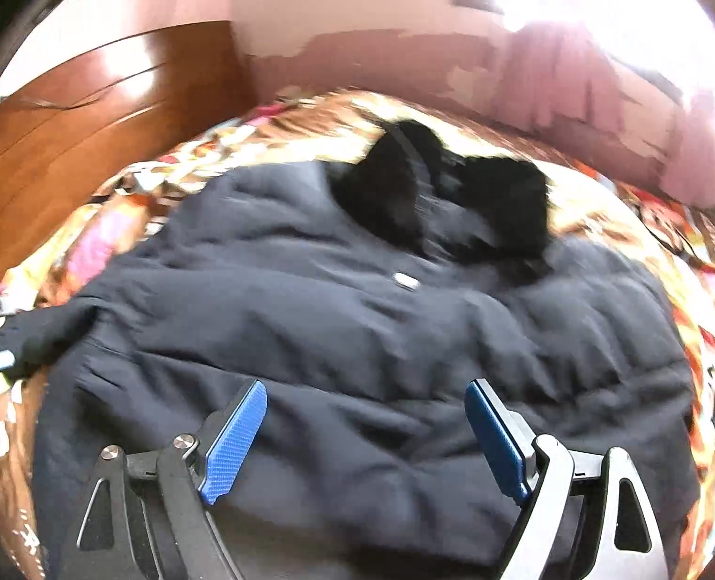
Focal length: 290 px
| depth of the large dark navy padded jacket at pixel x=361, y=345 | 168 millimeters |
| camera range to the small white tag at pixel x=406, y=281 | 212 millimeters |
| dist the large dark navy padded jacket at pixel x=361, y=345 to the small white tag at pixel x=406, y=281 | 68 millimeters |
